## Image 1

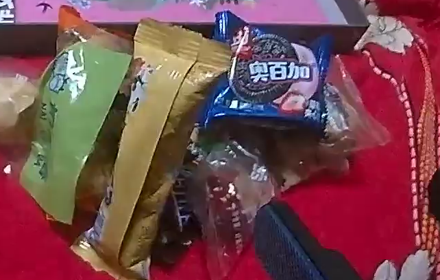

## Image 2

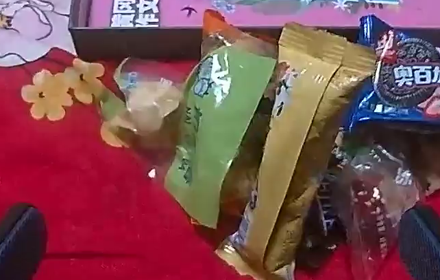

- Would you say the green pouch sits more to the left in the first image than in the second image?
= yes
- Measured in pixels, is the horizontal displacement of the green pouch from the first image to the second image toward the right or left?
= right
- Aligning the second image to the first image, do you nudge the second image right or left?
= left
